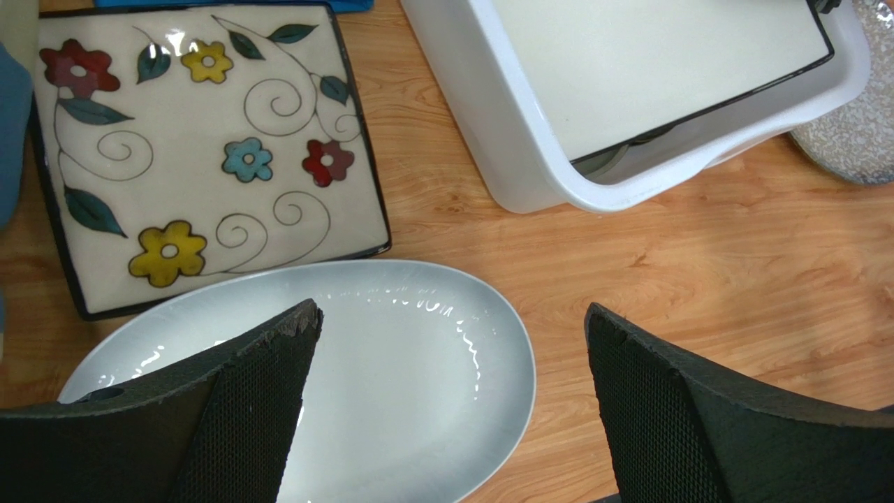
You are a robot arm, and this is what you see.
### How far is the flowered square plate @ <206, 151> from the end of the gripper fingers? Roughly is fine.
11 inches

